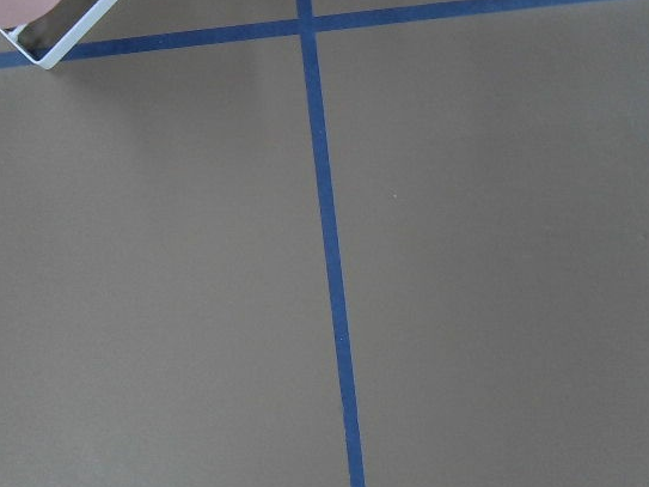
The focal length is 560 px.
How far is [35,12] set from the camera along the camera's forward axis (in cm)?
28.2

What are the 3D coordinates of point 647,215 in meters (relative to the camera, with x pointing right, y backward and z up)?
(0.213, -0.375, 0.018)

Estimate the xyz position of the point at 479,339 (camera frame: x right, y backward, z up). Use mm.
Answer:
(103, -375, -64)

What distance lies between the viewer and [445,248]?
0.371 meters

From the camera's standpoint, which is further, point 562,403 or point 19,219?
point 562,403

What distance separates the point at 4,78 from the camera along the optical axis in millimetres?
351

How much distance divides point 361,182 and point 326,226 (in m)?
0.037

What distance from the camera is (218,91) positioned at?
0.358m

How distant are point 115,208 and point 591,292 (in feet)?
1.047

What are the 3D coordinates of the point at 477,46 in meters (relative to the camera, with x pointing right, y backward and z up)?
(0.099, -0.364, 0.127)

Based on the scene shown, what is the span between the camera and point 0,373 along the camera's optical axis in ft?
1.186

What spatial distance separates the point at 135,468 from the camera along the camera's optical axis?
0.369 metres

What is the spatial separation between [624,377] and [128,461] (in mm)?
338

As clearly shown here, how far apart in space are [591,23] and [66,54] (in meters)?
0.339

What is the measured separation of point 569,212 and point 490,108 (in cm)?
8.6

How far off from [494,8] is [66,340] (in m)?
0.354

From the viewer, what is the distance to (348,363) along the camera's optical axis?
37.2 cm

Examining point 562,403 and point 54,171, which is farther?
point 562,403

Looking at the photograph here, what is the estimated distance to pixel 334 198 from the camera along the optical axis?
366 millimetres

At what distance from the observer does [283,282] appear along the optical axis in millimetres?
367
